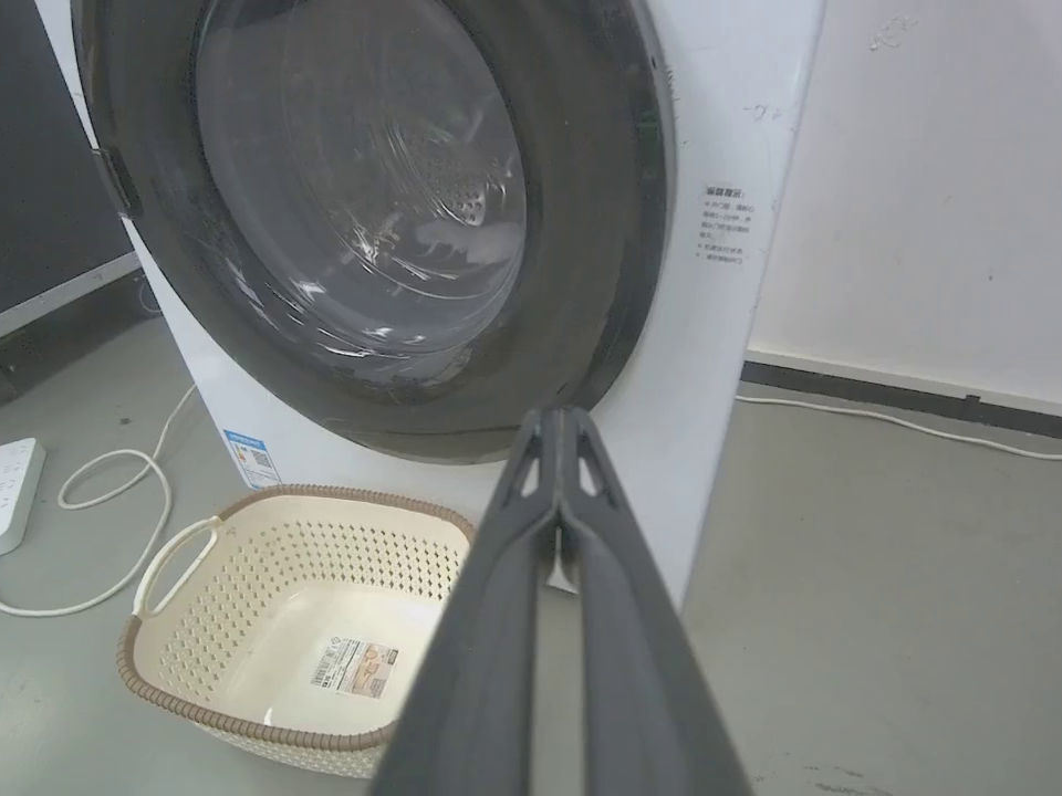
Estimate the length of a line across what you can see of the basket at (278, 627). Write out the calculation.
Actual span ≈ 25.4 cm
Endpoints: (231, 742), (336, 488)
Span in the image = √((336 − 231)² + (742 − 488)²) = 275 px
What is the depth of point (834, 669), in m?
0.582
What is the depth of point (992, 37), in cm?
61.1
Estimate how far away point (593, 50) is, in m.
0.267
